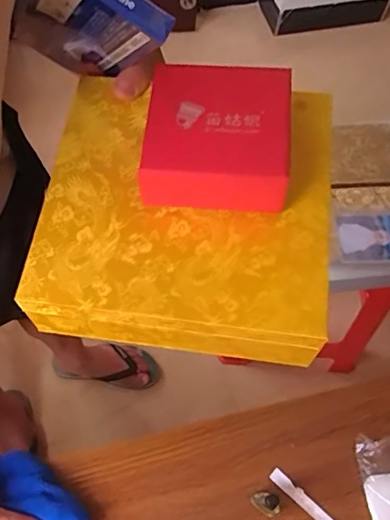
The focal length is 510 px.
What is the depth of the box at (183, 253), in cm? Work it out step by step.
Edge pixels: (19, 283), (329, 283)
Actual span ≈ 26.5 cm
Apparent span = 329 - 19 = 310 px
Distance from the camera = focal length * actual span / apparent span = 510 * 26.5 / 310 = 43.6 cm
